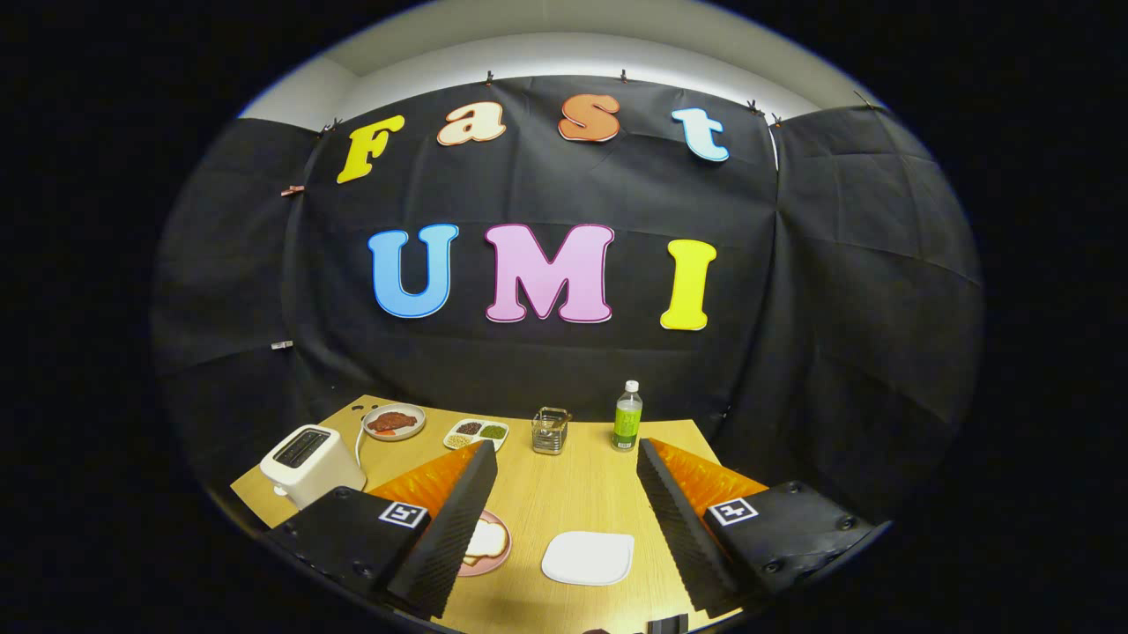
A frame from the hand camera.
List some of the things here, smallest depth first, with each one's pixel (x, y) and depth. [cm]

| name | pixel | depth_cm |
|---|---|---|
| green plastic bottle | [629, 405] | 62.9 |
| clear glass container | [549, 424] | 67.0 |
| colorful letter cutout | [698, 128] | 73.2 |
| colorful letter cutout | [385, 246] | 77.9 |
| colorful letter cutout | [579, 262] | 80.0 |
| colorful letter cutout | [692, 258] | 81.4 |

